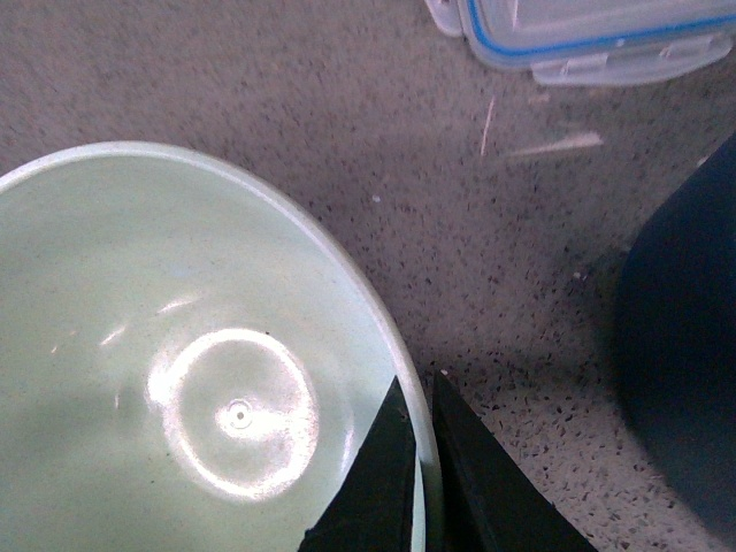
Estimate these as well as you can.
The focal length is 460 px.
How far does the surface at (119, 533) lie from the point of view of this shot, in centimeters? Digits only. 13.7
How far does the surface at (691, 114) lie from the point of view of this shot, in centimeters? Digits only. 20.6
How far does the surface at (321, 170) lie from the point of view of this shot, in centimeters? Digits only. 22.8
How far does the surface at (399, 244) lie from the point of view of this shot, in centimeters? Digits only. 20.7
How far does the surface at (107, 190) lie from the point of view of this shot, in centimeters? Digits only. 9.8
